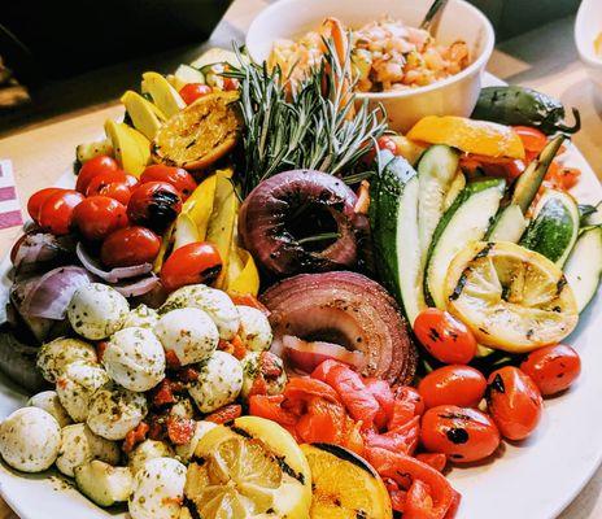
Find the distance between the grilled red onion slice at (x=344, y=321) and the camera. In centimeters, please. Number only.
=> 57
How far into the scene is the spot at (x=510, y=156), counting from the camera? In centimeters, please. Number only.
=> 64
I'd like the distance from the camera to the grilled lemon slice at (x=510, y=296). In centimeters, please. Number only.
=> 57
